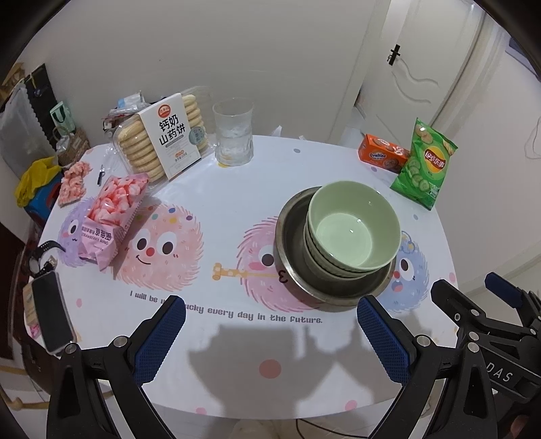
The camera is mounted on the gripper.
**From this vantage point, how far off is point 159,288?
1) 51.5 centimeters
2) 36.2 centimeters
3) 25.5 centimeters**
3

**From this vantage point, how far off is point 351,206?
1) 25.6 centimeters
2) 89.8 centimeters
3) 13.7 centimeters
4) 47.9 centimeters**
1

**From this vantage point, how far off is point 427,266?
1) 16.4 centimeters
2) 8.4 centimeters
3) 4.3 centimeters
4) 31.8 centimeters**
4

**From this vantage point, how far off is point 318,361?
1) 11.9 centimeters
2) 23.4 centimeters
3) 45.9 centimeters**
2

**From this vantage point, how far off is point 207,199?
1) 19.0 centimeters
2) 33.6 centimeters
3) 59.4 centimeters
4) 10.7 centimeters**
2

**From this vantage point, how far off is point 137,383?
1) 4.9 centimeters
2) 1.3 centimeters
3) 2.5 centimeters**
1

